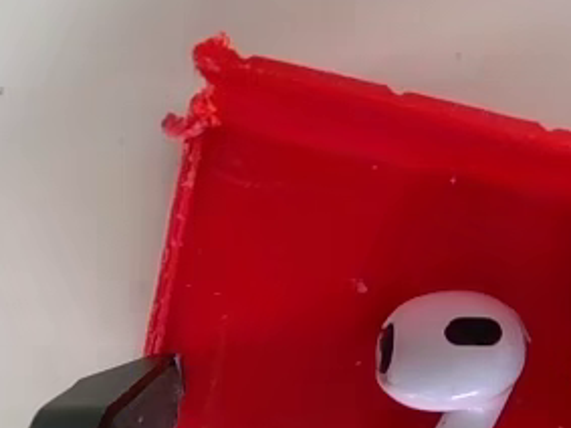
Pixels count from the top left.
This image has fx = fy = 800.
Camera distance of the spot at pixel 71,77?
4.2 inches
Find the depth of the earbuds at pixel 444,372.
3.7 inches
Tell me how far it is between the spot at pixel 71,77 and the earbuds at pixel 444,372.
2.4 inches
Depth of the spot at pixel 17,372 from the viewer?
4.2 inches
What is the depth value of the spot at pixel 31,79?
4.3 inches
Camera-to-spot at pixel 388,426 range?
4.2 inches
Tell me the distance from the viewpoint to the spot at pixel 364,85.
3.4 inches
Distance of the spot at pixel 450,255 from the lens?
4.2 inches
